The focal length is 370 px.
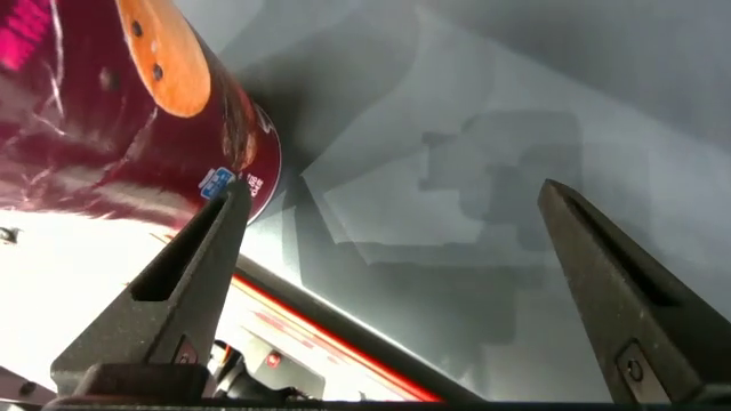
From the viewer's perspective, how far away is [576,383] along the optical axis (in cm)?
14.4

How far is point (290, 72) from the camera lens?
0.553 ft

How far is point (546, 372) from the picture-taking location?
0.145 m

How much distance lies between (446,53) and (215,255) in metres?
0.132

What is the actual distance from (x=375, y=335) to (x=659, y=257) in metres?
0.119

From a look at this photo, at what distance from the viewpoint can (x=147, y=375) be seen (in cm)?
6.5

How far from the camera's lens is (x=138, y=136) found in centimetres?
7.8

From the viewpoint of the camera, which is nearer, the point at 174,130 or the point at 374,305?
the point at 174,130

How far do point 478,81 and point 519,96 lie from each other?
19 millimetres

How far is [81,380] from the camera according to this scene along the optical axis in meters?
0.063

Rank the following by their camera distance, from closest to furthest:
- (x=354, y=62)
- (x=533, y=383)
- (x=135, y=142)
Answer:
(x=135, y=142) → (x=533, y=383) → (x=354, y=62)

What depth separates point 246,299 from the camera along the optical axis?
0.159m

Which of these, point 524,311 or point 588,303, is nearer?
point 588,303

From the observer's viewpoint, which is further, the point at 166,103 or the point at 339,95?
the point at 339,95

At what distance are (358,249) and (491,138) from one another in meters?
0.074

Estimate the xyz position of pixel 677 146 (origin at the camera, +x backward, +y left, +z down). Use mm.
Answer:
(-159, -132, -26)

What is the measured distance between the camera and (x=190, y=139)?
9.5 centimetres

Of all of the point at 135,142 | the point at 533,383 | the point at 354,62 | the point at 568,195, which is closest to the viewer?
the point at 135,142

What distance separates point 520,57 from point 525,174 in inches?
2.11

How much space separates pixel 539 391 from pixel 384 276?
0.073 metres

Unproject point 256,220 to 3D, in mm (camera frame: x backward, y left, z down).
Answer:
(-159, 46, 6)

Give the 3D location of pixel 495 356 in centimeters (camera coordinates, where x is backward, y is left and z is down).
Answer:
(-14.6, -5.0, 5.8)

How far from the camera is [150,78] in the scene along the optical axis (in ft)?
0.252
